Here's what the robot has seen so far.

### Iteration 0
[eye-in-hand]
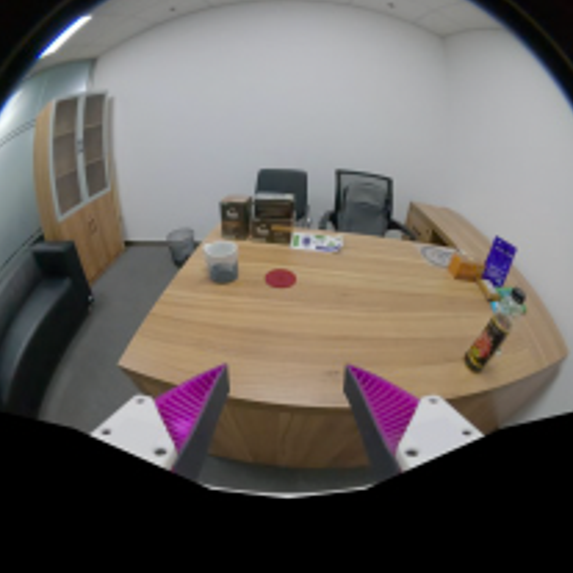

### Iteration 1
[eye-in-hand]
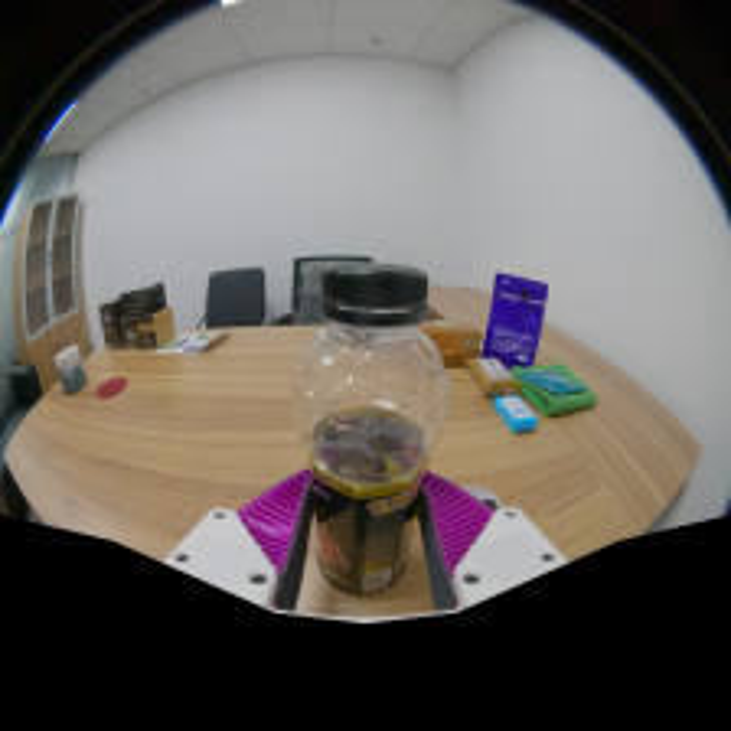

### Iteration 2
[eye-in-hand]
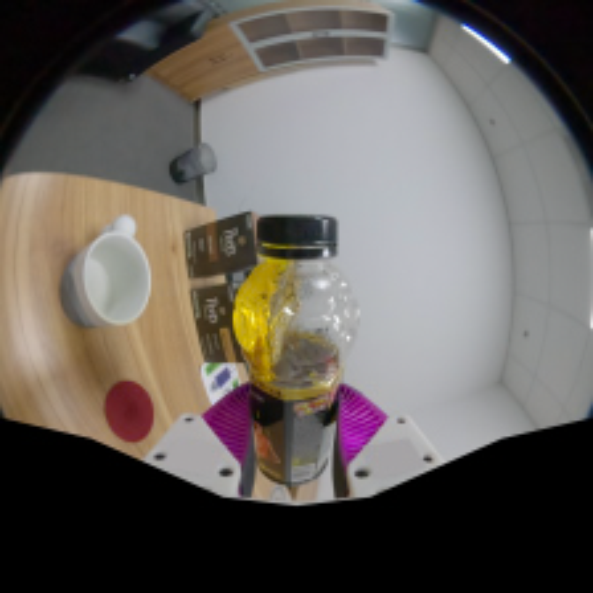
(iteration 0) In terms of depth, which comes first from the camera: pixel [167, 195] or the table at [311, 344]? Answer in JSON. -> {"answer": "table at [311, 344]"}
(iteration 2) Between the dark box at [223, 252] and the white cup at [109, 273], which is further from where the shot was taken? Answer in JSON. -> {"answer": "dark box"}
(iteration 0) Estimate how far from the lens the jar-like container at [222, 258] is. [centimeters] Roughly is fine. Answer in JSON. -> {"answer_cm": 63}
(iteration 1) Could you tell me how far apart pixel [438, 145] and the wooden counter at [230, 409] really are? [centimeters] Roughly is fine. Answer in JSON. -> {"answer_cm": 202}
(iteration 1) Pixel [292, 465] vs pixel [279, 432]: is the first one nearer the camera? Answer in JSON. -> {"answer": true}
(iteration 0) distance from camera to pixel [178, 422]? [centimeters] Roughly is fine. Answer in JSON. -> {"answer_cm": 8}
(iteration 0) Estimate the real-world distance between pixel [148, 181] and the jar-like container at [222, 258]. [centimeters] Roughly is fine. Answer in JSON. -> {"answer_cm": 199}
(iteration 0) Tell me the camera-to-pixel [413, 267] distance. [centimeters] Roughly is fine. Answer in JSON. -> {"answer_cm": 80}
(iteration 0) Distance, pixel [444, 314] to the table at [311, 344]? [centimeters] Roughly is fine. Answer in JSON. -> {"answer_cm": 42}
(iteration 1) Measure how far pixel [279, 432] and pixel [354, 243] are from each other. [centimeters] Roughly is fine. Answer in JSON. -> {"answer_cm": 158}
